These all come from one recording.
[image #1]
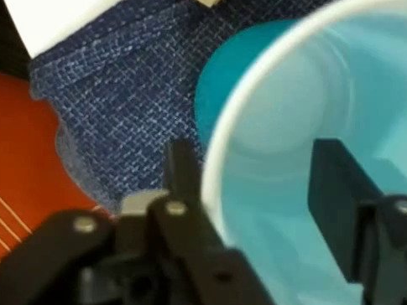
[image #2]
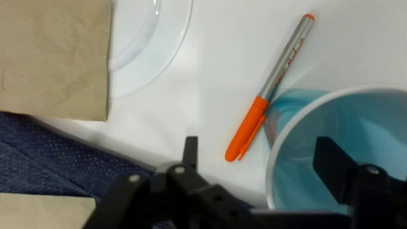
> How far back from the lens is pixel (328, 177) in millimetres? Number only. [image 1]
156
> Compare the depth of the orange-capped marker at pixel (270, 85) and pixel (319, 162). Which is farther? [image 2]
orange-capped marker at pixel (270, 85)
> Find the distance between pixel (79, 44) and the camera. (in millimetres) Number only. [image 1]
248
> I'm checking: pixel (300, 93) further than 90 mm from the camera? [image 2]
Yes
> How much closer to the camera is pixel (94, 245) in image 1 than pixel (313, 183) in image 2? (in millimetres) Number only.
119
